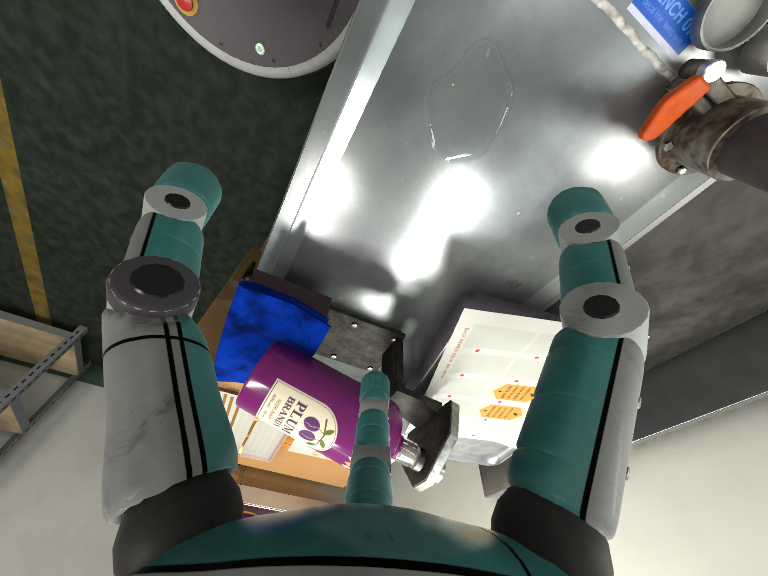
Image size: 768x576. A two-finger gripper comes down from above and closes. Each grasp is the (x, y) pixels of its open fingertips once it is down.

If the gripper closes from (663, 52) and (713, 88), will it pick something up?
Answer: No

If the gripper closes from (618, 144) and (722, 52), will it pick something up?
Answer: Yes

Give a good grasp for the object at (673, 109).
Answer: [[614, 144], [724, 45]]

